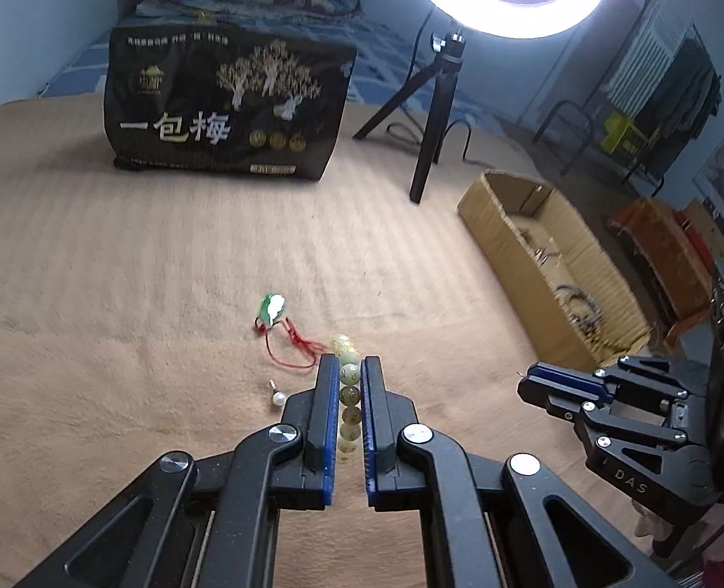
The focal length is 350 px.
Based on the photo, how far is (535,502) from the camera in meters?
0.05

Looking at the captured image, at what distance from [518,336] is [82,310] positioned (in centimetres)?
38.3

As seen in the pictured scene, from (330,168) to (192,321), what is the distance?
0.783 ft

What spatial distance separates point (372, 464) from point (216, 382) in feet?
0.55

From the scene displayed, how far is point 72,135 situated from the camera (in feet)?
0.89

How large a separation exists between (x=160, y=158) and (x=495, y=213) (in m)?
0.34

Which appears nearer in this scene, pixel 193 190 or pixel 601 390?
pixel 601 390

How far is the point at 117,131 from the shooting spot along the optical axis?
241 mm

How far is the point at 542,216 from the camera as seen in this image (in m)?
0.46

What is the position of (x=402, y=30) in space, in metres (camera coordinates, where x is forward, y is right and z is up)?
(1.279, 0.203, 1.227)

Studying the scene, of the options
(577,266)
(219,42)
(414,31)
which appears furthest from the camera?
(414,31)

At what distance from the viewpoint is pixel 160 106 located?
244 millimetres

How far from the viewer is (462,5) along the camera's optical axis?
0.818 ft

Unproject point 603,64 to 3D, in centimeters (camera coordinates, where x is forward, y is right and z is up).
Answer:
(151.8, 165.2, 150.3)

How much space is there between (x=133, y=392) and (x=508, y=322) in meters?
0.33

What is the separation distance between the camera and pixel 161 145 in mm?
268

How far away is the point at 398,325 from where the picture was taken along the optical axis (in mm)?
284

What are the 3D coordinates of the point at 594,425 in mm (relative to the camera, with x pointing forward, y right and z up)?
(143, 122, -70)

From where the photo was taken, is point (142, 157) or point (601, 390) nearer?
point (601, 390)

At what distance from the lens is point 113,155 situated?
280mm

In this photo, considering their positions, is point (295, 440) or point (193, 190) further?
point (193, 190)

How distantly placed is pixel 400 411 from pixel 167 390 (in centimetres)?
17.0

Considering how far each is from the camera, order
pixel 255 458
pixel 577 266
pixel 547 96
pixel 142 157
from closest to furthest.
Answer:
pixel 255 458
pixel 142 157
pixel 577 266
pixel 547 96
